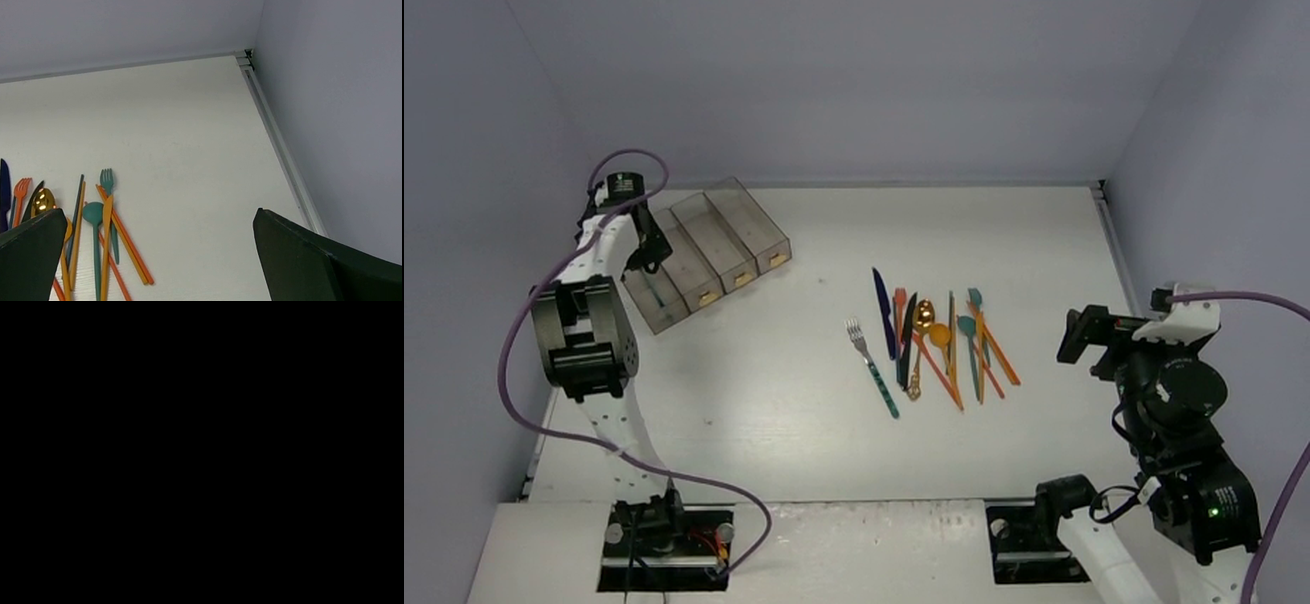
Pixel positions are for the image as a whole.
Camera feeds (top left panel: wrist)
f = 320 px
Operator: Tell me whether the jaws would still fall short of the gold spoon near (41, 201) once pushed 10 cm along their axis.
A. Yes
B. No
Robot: A
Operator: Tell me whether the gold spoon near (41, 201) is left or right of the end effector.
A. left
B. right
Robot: A
